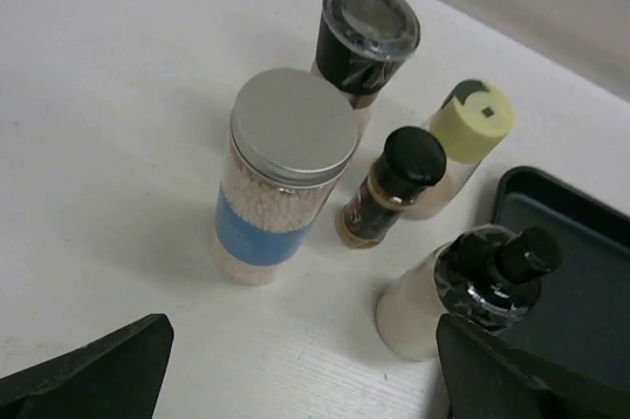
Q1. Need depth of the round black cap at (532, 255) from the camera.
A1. 22.2 centimetres

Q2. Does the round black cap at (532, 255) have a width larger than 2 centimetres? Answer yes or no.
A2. yes

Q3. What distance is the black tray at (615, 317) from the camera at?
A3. 41.0 centimetres

